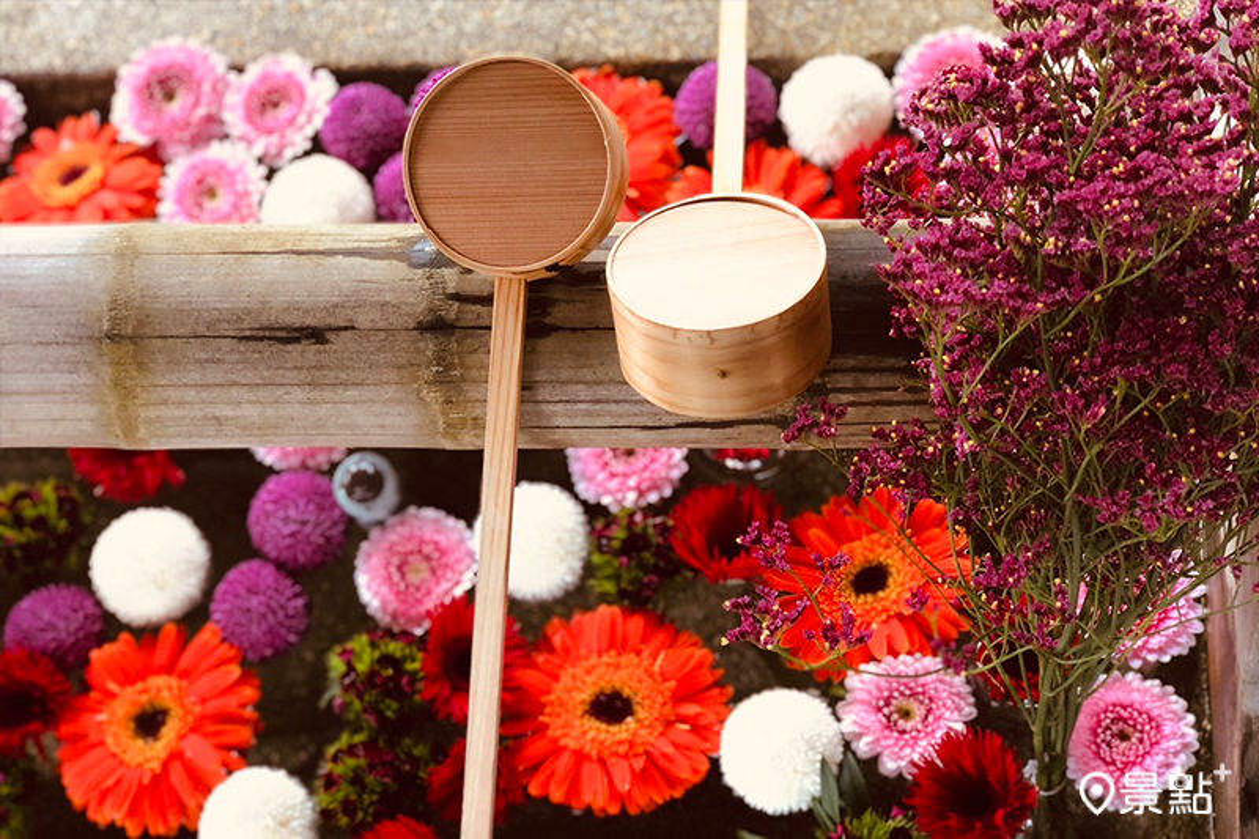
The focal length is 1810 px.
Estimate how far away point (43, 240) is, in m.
0.808
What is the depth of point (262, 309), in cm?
78.7
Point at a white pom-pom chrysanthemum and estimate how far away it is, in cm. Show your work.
Pixel: (779, 750)
Opposite edges: (748, 803), (809, 694)
Size in pixels = sqrt((809 - 748)^2 + (803 - 694)^2) = 125 px
Physical size ≈ 5.6 cm
Distance from the camera = focal length * physical size / size in pixels = 1810 * 5.6 / 125 = 81.1 cm
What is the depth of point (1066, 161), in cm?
65.3
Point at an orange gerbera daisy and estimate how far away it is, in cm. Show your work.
Pixel: (619, 712)
Opposite edges: (526, 778), (705, 649)
Size in pixels = sqrt((705 - 526)^2 + (778 - 649)^2) = 221 px
Physical size ≈ 10.0 cm
Distance from the camera = focal length * physical size / size in pixels = 1810 * 10.0 / 221 = 81.9 cm
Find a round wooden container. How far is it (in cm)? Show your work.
Pixel: (721, 304)
Opposite edges: (639, 392), (804, 214)
Size in pixels = sqrt((804 - 639)^2 + (392 - 214)^2) = 243 px
Physical size ≈ 9.7 cm
Distance from the camera = focal length * physical size / size in pixels = 1810 * 9.7 / 243 = 72.3 cm
